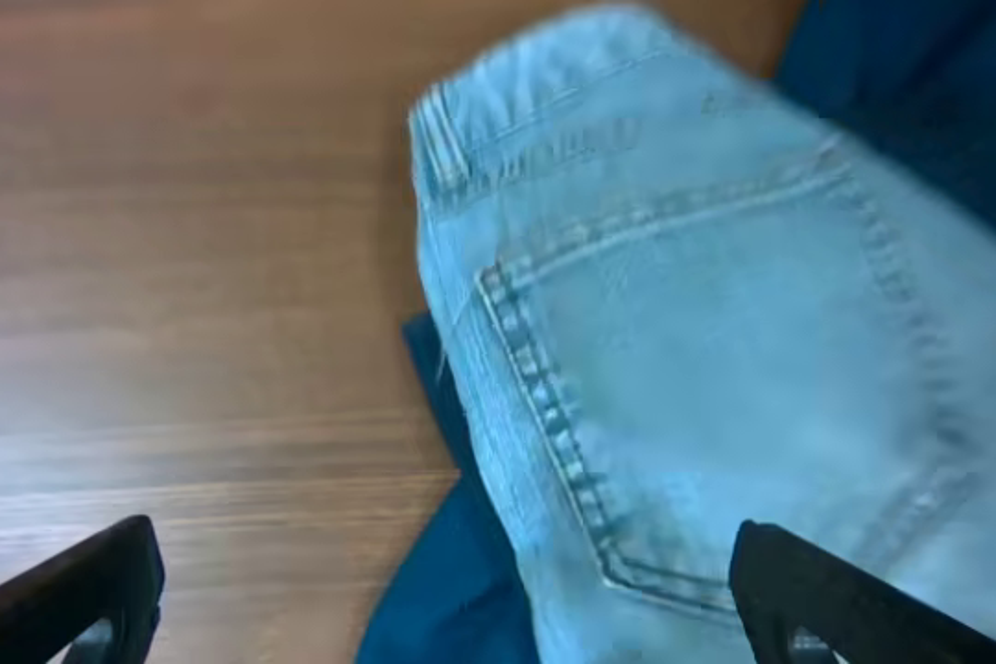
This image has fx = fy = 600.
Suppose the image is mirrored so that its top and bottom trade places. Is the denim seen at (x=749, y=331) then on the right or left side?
right

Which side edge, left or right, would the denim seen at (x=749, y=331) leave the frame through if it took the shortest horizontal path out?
right

